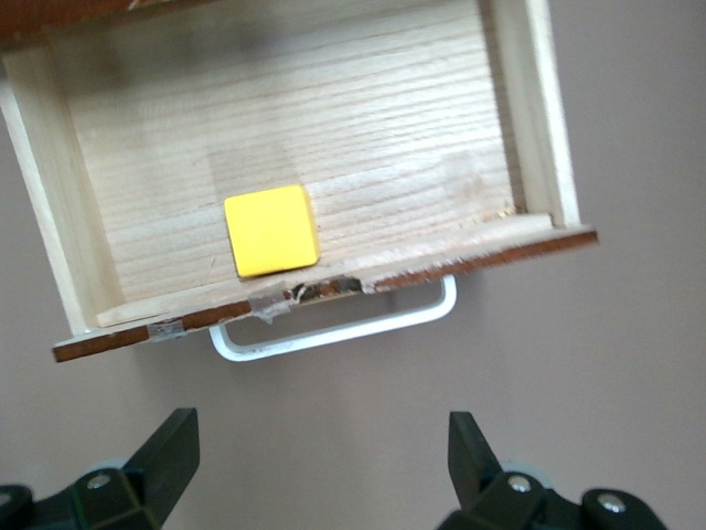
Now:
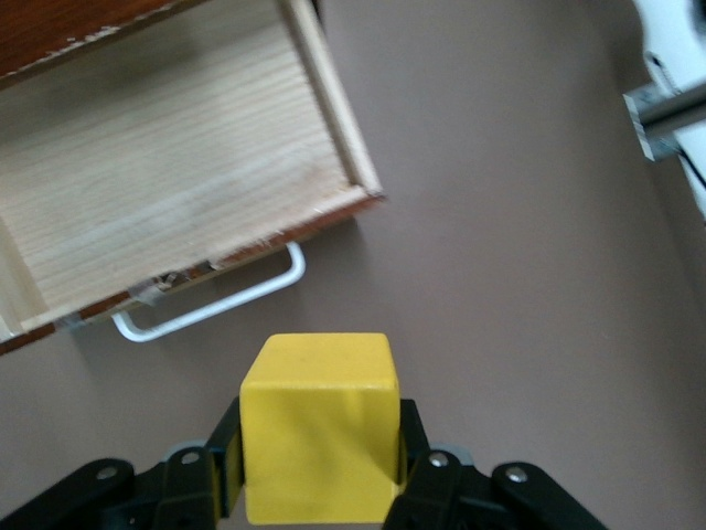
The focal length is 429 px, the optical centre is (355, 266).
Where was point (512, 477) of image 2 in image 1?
on the gripper
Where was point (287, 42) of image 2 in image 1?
[476, 23]
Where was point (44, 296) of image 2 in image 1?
[122, 283]
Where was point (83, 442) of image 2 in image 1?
[117, 449]
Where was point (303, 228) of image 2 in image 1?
[488, 258]
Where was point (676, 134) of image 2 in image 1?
out of view
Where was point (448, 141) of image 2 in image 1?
[598, 173]
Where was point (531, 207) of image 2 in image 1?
[679, 263]
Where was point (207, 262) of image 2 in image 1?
[354, 281]
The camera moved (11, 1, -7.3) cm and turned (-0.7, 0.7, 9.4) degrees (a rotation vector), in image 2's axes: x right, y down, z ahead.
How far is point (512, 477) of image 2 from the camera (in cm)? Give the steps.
Match in image 1: it moves with the camera, so can't triangulate
Estimated depth ~ 10.5 cm
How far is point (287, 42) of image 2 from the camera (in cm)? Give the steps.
Match in image 1: (476, 23)
Lens distortion: small
With the camera's turn undone = (476, 23) rotated by (0.7, -0.7, -9.4) degrees = (429, 1)
Parallax in x = 429 - 287 = 142 px
Pixels from centre = 429 - 355 = 74 px
Depth = (focal length * move right - pixels from centre * move ahead) / parallax = (429 * 11 - 74 * (-7.3)) / 142 = (4719 - (-540.2)) / 142 = 5259.2 / 142 = 37.0 cm
